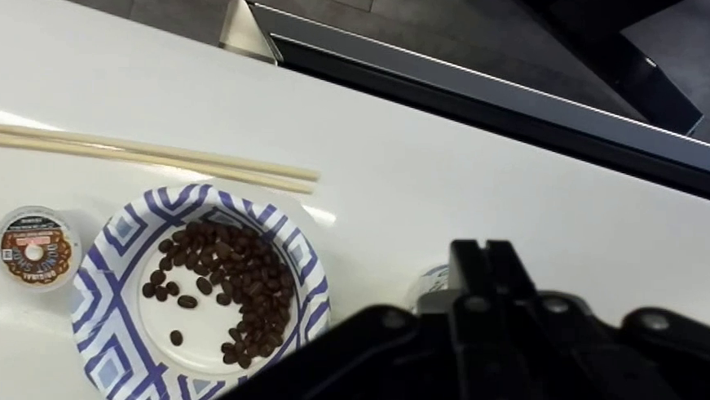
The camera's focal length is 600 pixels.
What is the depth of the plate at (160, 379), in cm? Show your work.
Physical size ≈ 14.9 cm
Opposite edges: (82, 356), (295, 224)
Size in the image = √((295 - 82)² + (356 - 224)²) = 251 px
Depth = focal length × physical size / size in the image = 600 × 14.9 / 251 = 35.6 cm
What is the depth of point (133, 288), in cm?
38.0
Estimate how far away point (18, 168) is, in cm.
38.0
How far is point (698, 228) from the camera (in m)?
0.389
